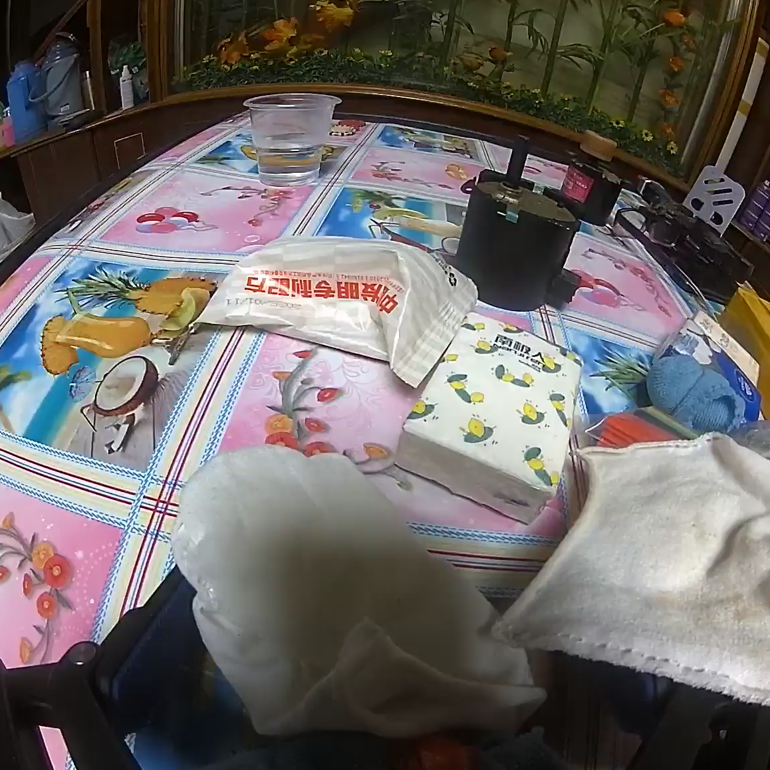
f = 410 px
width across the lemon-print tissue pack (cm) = 5.2
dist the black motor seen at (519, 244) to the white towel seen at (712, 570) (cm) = 16.4
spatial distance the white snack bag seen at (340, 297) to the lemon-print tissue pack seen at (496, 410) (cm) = 8.3
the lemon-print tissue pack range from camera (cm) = 12.9
